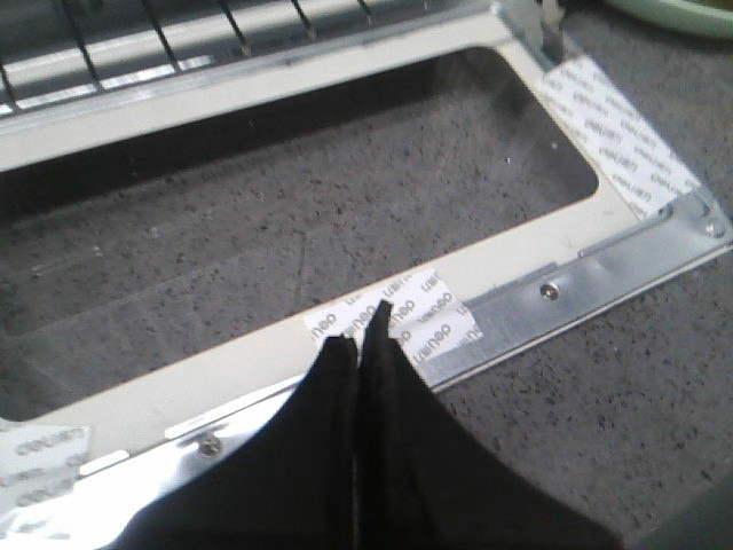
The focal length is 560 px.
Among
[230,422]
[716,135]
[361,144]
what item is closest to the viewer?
[230,422]

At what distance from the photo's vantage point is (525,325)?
18.3 cm

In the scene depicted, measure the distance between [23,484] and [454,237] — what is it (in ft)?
0.558

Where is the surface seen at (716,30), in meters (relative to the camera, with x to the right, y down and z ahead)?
(0.192, -0.121, 0.311)

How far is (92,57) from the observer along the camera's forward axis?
0.713 feet

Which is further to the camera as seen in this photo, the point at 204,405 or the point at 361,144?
the point at 361,144

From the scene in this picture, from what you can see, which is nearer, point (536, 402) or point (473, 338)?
point (473, 338)

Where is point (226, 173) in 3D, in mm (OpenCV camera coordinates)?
(-62, -34, 248)

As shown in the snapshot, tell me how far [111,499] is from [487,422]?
0.123 m

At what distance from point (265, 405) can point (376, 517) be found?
0.091 metres

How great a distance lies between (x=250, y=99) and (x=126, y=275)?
0.277 ft

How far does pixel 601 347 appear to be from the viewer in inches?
8.73

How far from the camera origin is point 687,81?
0.315 meters

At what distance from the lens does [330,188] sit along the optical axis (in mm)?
249

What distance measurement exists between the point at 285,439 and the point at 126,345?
14.7 centimetres

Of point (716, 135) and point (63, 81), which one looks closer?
point (63, 81)

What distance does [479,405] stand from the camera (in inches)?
8.10

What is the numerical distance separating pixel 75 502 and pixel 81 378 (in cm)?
5.9

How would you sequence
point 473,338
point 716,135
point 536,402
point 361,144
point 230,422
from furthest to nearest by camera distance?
point 716,135 > point 361,144 > point 536,402 > point 473,338 > point 230,422

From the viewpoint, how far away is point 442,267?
0.635ft

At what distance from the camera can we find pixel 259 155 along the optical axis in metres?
0.256

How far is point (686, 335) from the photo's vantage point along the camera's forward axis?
0.751 feet

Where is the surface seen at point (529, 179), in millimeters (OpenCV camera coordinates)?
(75, -32, 259)
